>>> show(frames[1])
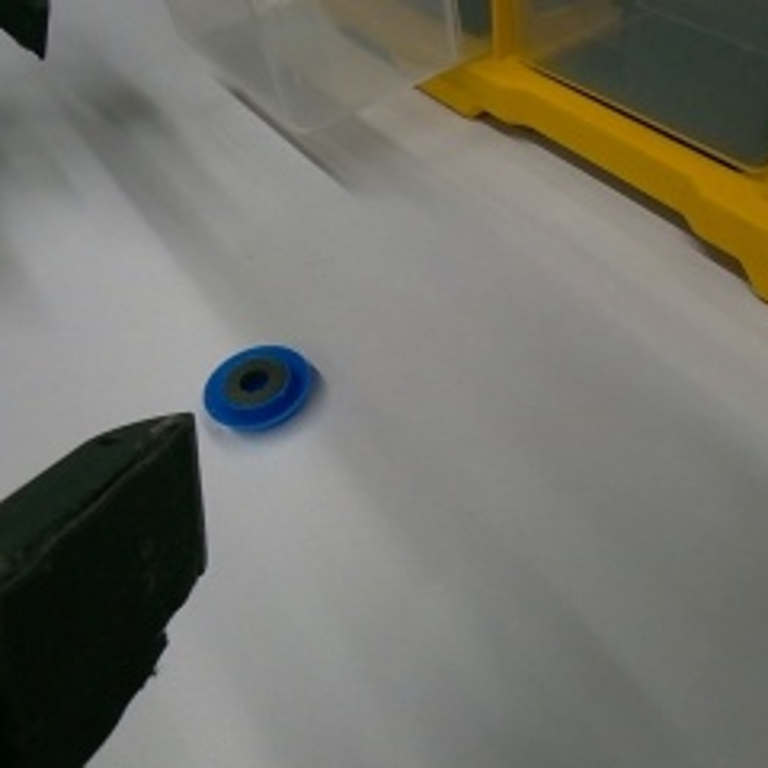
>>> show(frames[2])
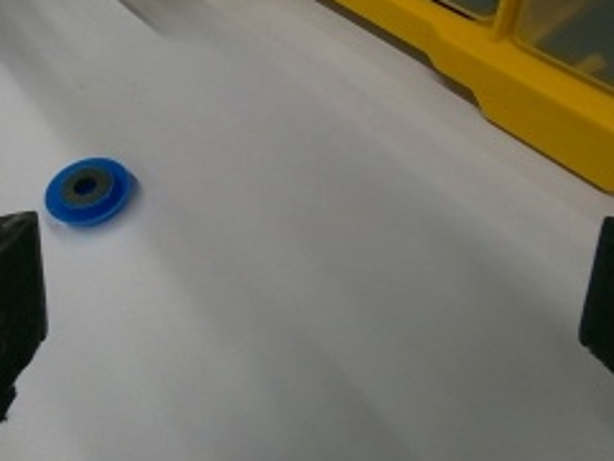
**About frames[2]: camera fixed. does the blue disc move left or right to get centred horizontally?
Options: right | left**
right

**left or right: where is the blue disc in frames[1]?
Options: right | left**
left

